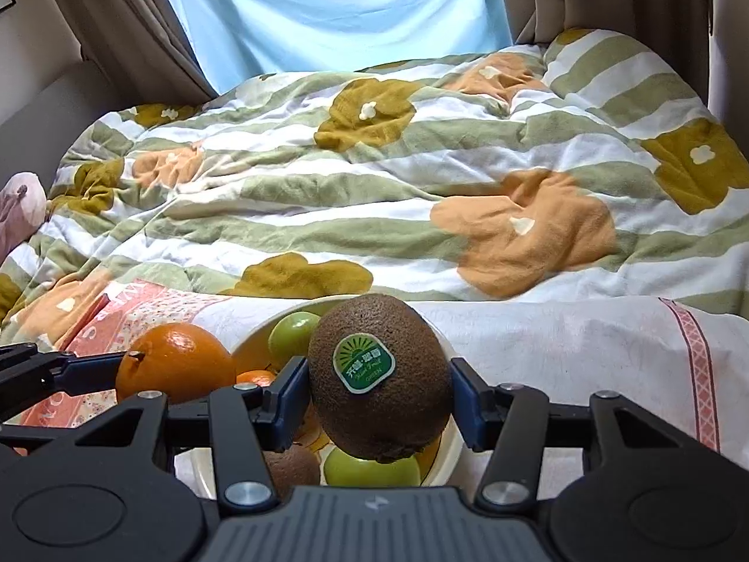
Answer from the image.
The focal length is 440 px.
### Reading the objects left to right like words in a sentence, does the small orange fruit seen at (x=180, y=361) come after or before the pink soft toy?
after

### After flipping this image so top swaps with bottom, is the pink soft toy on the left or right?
left

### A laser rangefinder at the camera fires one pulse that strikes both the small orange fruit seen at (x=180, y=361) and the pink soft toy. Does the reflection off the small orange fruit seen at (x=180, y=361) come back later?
no

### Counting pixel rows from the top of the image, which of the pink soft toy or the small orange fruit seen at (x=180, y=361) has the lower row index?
the pink soft toy

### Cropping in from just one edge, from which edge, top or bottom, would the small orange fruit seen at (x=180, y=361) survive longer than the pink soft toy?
top

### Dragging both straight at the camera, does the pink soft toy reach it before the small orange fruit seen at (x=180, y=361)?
no

